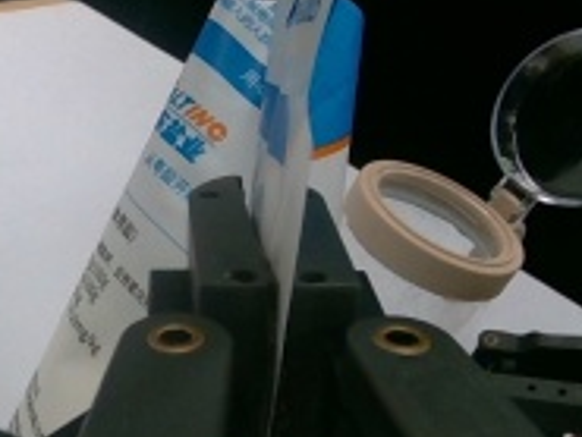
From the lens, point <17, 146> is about 379 millimeters away.
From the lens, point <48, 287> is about 301 millimeters away.
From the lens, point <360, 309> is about 89 millimeters away.
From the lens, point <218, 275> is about 87 millimeters away.
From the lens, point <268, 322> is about 86 millimeters away.
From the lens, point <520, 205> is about 337 millimeters away.
